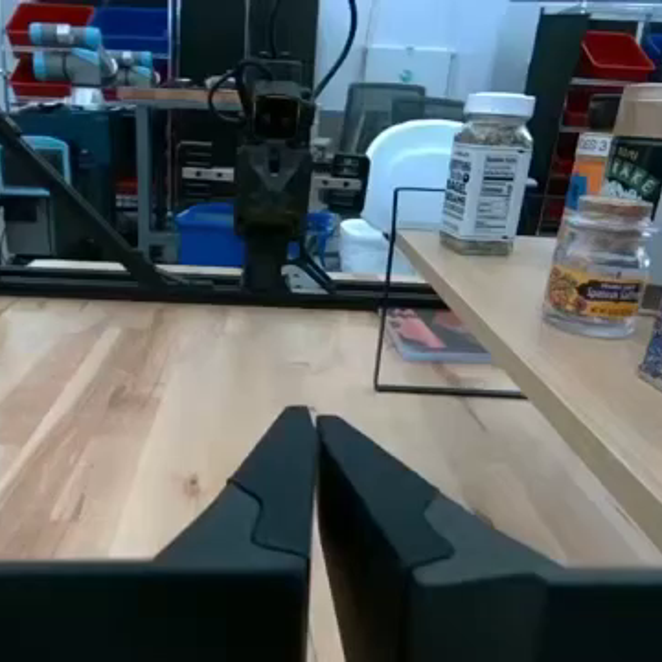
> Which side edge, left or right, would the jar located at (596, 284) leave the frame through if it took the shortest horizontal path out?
Right
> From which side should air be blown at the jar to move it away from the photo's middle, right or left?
Left
